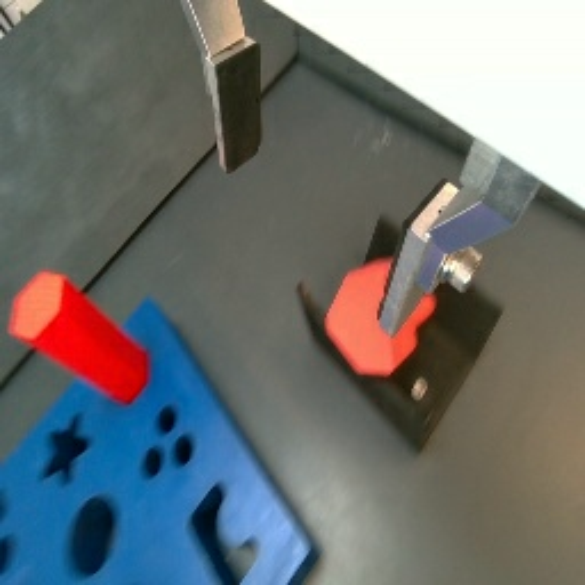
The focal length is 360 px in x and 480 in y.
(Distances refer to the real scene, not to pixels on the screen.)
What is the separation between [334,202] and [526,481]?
261 mm

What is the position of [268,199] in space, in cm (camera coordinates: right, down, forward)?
(-2.1, -8.5, 42.9)

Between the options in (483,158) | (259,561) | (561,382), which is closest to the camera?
(483,158)

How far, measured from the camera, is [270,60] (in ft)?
1.63

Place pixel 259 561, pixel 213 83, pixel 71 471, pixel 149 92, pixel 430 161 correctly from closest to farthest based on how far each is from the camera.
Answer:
pixel 213 83
pixel 259 561
pixel 71 471
pixel 430 161
pixel 149 92

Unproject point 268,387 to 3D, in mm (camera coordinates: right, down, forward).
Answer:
(-16, 66, 339)

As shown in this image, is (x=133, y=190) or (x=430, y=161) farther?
(x=133, y=190)

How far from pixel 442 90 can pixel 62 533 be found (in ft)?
1.11

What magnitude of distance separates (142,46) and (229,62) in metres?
0.38

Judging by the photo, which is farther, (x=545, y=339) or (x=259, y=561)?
(x=545, y=339)

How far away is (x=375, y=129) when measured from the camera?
43.1cm

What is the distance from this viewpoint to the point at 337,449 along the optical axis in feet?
0.99

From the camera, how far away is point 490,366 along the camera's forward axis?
0.978ft

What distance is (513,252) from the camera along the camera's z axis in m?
0.33

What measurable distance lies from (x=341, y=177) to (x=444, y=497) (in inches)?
10.54

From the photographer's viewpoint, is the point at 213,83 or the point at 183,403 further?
the point at 183,403

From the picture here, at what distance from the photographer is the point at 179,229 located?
17.51 inches

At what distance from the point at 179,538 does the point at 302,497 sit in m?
0.10

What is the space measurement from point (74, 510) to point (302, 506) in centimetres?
18.4

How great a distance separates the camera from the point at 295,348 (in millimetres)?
347

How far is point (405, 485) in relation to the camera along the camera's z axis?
28.0 cm

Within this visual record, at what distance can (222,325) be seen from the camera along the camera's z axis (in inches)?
14.83

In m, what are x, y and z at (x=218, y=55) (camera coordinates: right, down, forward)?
(-0.026, -0.068, 0.135)
